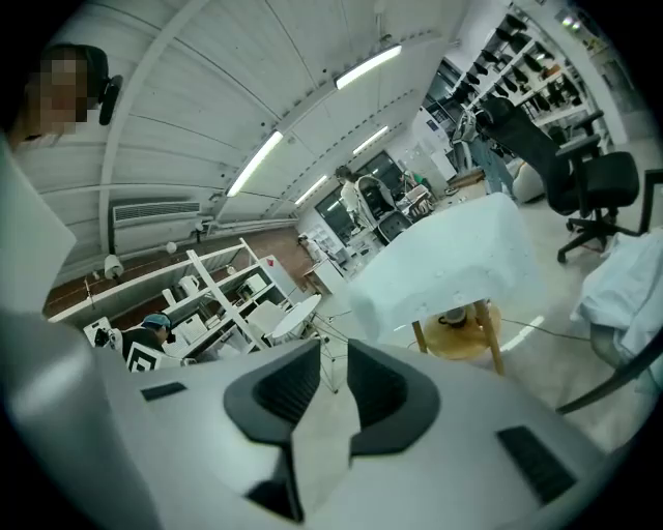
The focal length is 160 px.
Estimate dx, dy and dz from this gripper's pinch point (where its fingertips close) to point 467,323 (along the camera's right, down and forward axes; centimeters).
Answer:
(59.2, 21.1, 41.3)

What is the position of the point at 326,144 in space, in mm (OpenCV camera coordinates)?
(-122, -2844, 3222)

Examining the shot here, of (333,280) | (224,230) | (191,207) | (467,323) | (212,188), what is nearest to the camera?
(467,323)

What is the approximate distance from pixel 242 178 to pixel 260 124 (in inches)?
32.58

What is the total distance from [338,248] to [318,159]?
283.8cm

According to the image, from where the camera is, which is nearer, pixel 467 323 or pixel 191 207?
pixel 467 323

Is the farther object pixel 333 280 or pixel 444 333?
pixel 333 280

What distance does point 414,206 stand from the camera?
2.14 meters

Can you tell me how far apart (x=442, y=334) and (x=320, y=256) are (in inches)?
137.25

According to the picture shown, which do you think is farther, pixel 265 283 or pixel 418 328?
pixel 265 283

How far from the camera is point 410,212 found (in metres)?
2.15

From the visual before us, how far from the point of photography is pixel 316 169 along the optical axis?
375.6 centimetres

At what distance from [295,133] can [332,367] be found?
11.647 ft

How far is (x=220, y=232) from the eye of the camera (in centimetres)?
263.4

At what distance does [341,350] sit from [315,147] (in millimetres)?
3930

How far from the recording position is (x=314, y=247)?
3.99 metres

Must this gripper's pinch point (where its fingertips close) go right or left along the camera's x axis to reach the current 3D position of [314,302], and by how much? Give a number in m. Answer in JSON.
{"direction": "left", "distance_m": 0.129}

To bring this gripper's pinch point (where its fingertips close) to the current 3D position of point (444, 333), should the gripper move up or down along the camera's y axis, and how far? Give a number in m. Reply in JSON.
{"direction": "down", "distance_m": 0.271}

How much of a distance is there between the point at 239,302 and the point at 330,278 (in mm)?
2100

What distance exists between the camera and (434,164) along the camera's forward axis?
4158 mm

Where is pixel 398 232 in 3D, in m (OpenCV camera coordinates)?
(0.685, -0.310, 1.521)

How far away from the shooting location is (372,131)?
3.52 m

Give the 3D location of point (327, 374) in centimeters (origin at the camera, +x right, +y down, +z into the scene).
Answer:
(-3.8, 106.3, 129.1)

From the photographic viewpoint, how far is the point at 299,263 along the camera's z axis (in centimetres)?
494.6

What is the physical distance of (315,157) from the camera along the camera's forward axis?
3.49 metres

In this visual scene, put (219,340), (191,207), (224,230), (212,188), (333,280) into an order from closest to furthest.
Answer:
1. (219,340)
2. (191,207)
3. (212,188)
4. (224,230)
5. (333,280)

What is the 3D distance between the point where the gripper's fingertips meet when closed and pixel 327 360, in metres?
1.71
